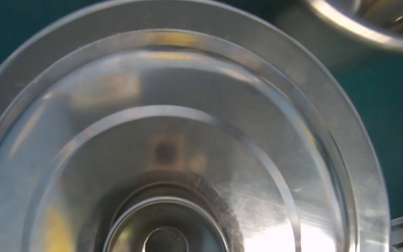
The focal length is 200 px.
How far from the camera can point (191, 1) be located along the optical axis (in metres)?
0.116

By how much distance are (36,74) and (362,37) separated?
181 mm

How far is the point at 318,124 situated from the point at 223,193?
7.4cm

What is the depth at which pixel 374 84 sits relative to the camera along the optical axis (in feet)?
1.143

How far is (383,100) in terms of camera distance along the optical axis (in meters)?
0.353

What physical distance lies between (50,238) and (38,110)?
0.231 ft

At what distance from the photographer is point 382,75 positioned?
13.80 inches

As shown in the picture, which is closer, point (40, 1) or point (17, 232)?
point (17, 232)

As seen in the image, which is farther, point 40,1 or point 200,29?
point 40,1

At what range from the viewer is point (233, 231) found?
0.117 m

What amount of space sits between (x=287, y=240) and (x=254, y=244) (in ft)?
0.071

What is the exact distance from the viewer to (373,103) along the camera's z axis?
0.350 metres

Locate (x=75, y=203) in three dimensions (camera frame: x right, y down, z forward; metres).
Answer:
(-0.074, 0.043, 0.103)

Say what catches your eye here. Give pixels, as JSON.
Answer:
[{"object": "steel lid", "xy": [165, 77]}]

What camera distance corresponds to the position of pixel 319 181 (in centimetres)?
13.7

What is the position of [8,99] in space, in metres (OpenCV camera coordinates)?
(-0.111, -0.015, 0.097)

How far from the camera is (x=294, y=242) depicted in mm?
128
